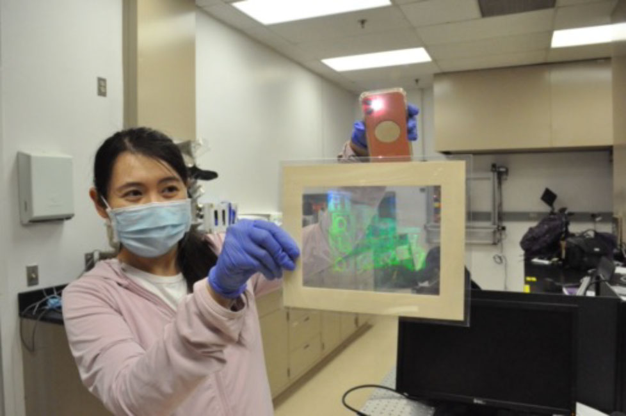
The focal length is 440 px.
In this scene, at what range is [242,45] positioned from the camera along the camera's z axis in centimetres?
370

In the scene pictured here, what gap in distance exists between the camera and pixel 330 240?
771mm

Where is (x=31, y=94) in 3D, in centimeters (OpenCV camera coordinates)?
(-130, -52, 202)

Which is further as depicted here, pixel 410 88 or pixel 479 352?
pixel 410 88

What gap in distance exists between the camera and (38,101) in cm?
206

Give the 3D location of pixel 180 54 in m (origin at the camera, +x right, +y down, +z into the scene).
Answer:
(-0.82, -0.96, 2.74)

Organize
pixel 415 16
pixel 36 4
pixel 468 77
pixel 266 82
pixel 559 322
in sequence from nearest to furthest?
pixel 559 322 < pixel 36 4 < pixel 415 16 < pixel 266 82 < pixel 468 77

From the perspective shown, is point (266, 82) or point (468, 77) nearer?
point (266, 82)

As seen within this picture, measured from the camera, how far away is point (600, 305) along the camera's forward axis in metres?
1.25

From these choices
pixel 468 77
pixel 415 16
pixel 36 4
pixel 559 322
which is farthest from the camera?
pixel 468 77

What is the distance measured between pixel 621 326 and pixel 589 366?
0.49 feet

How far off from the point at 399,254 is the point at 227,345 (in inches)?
12.5

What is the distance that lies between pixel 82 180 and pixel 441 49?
10.9ft

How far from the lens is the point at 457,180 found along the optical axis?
2.27ft

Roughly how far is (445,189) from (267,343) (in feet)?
8.69

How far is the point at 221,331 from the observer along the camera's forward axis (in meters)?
0.68

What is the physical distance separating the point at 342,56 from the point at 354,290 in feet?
12.8

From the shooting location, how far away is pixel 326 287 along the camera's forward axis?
0.75 meters

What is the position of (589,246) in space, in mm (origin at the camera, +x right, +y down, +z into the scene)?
(2031, 280, 3236)

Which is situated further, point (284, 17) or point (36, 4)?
point (284, 17)

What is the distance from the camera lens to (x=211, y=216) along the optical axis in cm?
284

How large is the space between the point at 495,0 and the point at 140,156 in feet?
9.53

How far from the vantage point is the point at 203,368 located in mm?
682
